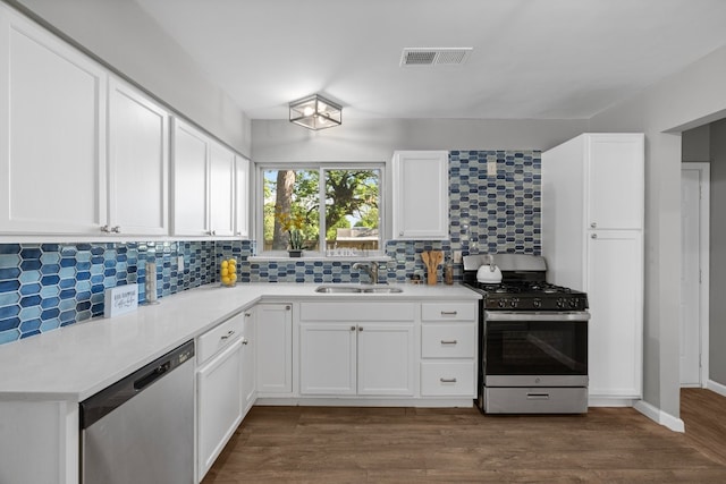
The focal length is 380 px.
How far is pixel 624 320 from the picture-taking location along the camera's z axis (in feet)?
9.59

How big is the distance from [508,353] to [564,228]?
117cm

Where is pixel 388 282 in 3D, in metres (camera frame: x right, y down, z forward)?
(0.24, 0.39, 3.66)

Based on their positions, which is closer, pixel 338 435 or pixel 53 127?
pixel 53 127

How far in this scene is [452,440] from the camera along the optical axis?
254 cm

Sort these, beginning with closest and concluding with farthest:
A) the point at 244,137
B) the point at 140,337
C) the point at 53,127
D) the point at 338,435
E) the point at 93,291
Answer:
1. the point at 53,127
2. the point at 140,337
3. the point at 93,291
4. the point at 338,435
5. the point at 244,137

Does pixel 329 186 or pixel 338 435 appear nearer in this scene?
pixel 338 435

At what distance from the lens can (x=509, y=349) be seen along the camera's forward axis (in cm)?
286

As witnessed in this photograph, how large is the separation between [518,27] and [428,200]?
1538 millimetres

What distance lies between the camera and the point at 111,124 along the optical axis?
169cm

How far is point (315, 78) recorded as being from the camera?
2.71m

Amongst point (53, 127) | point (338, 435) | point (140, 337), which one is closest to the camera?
point (53, 127)

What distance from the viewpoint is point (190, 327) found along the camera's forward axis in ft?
6.31

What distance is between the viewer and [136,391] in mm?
1410

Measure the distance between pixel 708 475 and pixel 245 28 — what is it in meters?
3.61

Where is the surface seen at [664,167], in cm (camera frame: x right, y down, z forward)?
(219, -54, 277)

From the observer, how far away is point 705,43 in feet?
7.36

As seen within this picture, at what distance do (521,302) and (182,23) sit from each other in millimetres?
2808

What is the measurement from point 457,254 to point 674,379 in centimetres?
184

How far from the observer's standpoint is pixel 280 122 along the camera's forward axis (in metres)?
3.67

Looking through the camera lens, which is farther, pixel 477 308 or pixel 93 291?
pixel 477 308

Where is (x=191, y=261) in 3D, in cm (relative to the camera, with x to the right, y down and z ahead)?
(-145, 16, 322)

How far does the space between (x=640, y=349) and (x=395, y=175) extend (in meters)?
2.38
